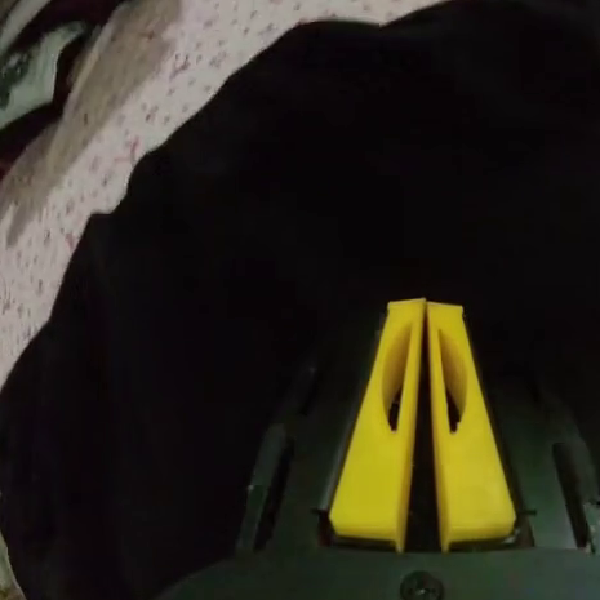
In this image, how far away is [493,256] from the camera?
17.1 centimetres

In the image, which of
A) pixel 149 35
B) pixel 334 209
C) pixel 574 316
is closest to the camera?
pixel 574 316

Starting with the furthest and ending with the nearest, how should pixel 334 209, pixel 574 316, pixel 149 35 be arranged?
pixel 149 35
pixel 334 209
pixel 574 316

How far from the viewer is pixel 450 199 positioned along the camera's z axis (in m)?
0.182

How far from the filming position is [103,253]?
0.271 m

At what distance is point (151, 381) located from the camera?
0.783 feet

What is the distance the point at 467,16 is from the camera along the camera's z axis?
18.4 centimetres

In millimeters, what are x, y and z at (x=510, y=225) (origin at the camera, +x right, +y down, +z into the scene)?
(109, -42, 168)

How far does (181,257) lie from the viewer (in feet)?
0.794

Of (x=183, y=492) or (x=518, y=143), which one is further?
(x=183, y=492)

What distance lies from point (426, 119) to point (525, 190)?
0.073 meters

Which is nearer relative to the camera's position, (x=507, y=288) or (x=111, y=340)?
(x=507, y=288)

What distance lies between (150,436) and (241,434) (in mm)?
73

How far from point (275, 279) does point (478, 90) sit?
6.49 inches

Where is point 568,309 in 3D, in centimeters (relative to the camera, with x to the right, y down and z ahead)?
(13.7, 0.4, 15.3)

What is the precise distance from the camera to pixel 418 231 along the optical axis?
7.40 inches

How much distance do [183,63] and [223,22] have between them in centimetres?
6.0

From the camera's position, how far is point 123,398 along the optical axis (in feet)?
0.809

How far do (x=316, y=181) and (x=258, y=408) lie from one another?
0.135 m

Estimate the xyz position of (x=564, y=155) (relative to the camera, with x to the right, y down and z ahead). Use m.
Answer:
(0.142, -0.086, 0.157)

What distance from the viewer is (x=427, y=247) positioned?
0.185 metres

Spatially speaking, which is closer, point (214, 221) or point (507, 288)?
point (507, 288)

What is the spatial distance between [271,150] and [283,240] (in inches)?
2.46
